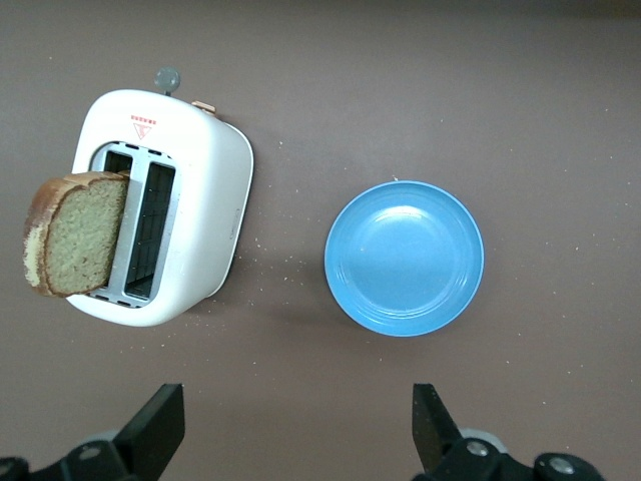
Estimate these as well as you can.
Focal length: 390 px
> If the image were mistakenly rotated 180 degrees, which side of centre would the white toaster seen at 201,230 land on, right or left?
Right
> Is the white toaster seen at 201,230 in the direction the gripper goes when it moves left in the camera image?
Yes
